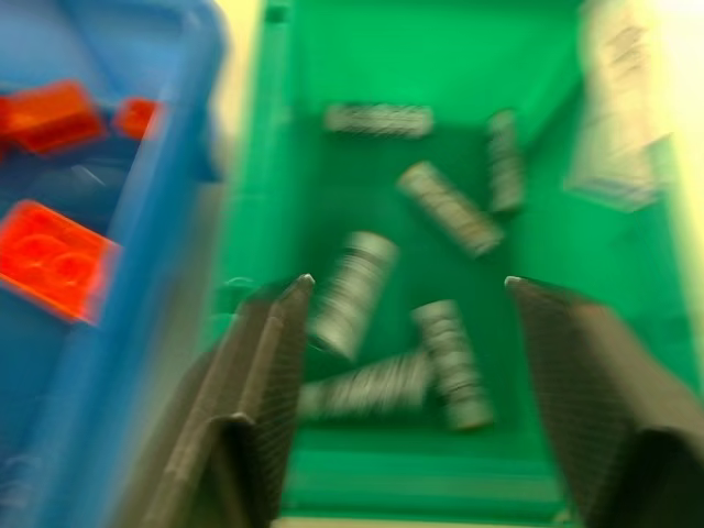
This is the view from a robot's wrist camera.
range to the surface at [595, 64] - 162 mm
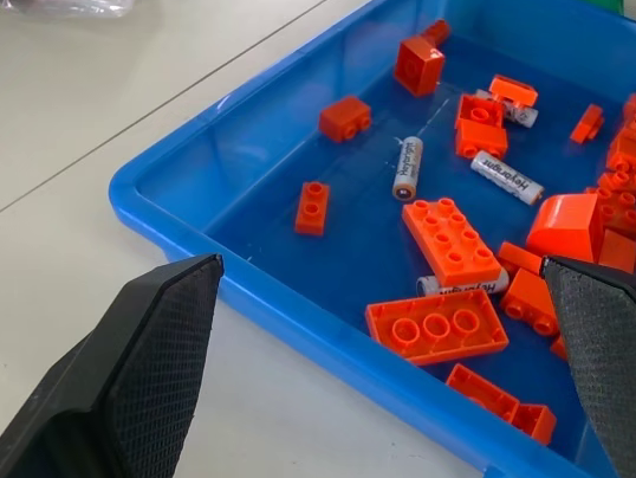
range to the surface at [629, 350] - 69 mm
